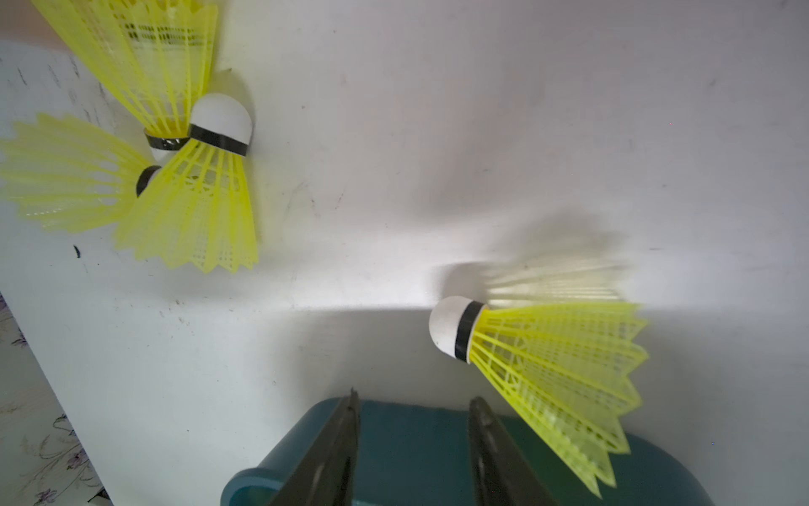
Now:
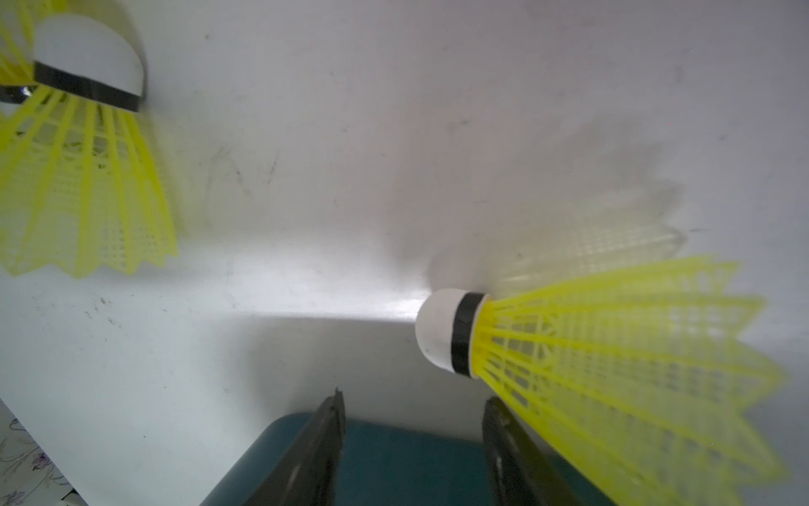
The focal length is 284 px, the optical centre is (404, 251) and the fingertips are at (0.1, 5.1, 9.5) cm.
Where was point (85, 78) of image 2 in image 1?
[220, 134]
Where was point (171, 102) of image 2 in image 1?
[268, 149]
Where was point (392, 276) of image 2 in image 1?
[423, 281]
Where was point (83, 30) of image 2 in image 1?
[223, 104]
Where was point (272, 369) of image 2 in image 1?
[317, 361]
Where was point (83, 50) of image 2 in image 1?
[221, 116]
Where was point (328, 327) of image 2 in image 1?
[367, 322]
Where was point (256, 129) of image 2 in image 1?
[331, 170]
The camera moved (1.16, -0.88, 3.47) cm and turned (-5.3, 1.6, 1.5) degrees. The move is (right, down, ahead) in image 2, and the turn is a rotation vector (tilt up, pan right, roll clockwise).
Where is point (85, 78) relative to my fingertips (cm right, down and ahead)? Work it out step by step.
In image 1: (220, 134)
Lens distortion: small
Without the rotation = (220, 134) rotated by (5.3, -1.6, -1.5) degrees = (196, 105)
Parallax in x = 196 − 85 = 111 px
Pixels from centre = 196 − 404 = -208 px
Depth = (focal length × move right − pixels from centre × move ahead) ÷ parallax = (284 × 1.16 − (-208) × 3.47) ÷ 111 = (329.44 − (-721.76)) ÷ 111 = 1051.2 ÷ 111 = 9.5 cm
Right of the camera ≈ -10.7 cm
Down from the camera ≈ -5.4 cm
Offset = (right, down, depth) − fingertips = (-10.7, -5.4, 9.5) − (0.1, 5.1, 9.5) = (-10.8, -10.5, 0.0) cm
Would closing now pinch that exact spot? no
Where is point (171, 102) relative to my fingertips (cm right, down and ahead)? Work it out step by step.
In image 1: (268, 149)
Lens distortion: small
Without the rotation = (268, 149) rotated by (5.3, -1.6, -1.5) degrees = (249, 120)
Parallax in x = 249 − 171 = 78 px
Pixels from centre = 249 − 404 = -155 px
Depth = (focal length × move right − pixels from centre × move ahead) ÷ parallax = (284 × 1.16 − (-155) × 3.47) ÷ 78 = (329.44 − (-537.85)) ÷ 78 = 867.29 ÷ 78 = 11.1 cm
Right of the camera ≈ -9.2 cm
Down from the camera ≈ -5.4 cm
Offset = (right, down, depth) − fingertips = (-9.2, -5.4, 11.1) − (0.1, 5.1, 9.5) = (-9.3, -10.5, 1.6) cm
Would closing now pinch that exact spot? no
